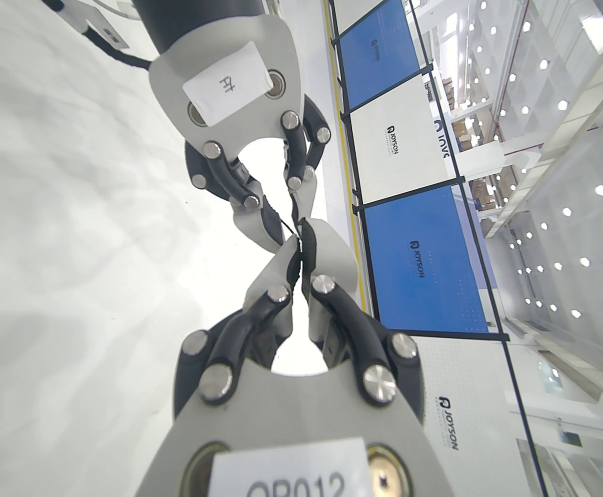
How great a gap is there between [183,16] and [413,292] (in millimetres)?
2368

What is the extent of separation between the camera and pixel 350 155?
2.713 meters

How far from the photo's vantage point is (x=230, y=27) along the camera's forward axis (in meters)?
0.091

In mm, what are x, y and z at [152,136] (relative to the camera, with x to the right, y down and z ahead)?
(-179, -120, 248)

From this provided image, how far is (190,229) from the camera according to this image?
268 millimetres

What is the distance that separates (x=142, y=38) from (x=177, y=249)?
10.37 inches

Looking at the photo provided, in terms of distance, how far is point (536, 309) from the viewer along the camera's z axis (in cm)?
543.2

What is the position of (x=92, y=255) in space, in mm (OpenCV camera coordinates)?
(-189, 15, 186)

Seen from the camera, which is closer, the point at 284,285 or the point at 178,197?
the point at 284,285

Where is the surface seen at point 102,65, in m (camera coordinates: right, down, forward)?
(-0.212, -0.182, 0.219)

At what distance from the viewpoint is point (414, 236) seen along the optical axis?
7.099 feet

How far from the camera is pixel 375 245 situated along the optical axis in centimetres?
237.8

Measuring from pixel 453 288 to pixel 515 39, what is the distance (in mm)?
5023

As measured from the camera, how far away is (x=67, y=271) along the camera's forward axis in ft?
0.564

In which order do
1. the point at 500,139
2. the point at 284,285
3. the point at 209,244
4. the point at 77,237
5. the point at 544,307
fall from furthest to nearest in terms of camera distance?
the point at 544,307 > the point at 500,139 > the point at 209,244 > the point at 77,237 > the point at 284,285

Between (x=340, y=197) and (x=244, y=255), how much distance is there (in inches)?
81.84

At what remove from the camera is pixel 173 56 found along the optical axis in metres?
0.093

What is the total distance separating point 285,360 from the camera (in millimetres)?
360

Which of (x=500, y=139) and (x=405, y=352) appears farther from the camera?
(x=500, y=139)

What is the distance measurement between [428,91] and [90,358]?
121.55 inches

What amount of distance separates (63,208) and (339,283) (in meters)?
0.239

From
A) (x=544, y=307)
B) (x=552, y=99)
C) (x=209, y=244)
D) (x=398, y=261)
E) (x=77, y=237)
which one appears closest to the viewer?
(x=77, y=237)

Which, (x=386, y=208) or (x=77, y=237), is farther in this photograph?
(x=386, y=208)
